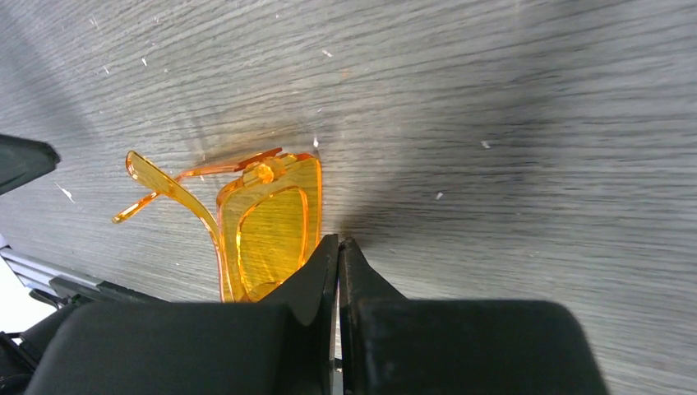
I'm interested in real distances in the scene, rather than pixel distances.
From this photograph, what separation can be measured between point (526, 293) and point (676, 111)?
6.7 centimetres

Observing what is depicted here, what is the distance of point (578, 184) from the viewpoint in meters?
0.096

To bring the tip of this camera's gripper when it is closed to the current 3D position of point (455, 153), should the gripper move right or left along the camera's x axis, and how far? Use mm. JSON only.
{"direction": "right", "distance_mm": 37}

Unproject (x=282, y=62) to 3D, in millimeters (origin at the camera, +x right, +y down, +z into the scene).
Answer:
(-22, -49, 125)

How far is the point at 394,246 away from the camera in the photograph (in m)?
0.140

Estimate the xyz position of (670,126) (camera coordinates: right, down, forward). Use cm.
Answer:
(7.4, -1.7, 8.0)

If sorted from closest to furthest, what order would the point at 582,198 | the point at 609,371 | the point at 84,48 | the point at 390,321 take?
the point at 390,321 → the point at 582,198 → the point at 609,371 → the point at 84,48

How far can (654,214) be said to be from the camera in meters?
0.090

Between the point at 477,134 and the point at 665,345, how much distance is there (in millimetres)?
84

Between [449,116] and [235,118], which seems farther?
[235,118]

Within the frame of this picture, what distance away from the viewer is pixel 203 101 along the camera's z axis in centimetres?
15.5

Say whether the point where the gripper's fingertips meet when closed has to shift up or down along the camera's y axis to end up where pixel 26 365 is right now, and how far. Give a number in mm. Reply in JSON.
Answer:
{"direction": "down", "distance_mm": 137}

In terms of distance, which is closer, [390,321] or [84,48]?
[390,321]

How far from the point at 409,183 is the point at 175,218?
6.31 inches

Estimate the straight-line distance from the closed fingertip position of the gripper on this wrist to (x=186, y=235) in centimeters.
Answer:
12.0

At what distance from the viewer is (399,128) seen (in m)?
0.114

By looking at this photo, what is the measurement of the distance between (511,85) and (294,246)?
0.312ft

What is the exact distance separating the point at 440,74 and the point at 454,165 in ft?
0.092

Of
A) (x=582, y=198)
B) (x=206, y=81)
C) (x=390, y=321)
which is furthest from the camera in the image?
(x=206, y=81)

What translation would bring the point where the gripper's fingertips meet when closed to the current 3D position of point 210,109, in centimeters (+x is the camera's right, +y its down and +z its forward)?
(-5.6, -5.8, 0.6)

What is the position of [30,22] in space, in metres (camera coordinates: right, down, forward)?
(-0.172, -0.098, 0.193)

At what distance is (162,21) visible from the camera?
14.4 cm

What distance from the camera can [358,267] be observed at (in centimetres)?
10.6

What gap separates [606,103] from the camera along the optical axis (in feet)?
0.276

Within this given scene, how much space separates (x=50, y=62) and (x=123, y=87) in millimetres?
65

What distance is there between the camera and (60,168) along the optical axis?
273mm

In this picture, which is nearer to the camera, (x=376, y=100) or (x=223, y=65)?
(x=376, y=100)
